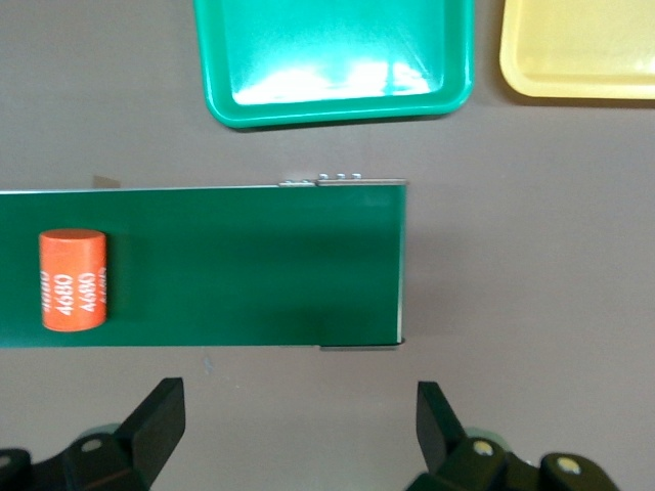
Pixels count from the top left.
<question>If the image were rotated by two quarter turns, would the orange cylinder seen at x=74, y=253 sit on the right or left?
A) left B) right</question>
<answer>B</answer>
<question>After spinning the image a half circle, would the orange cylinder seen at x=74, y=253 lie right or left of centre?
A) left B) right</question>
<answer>B</answer>
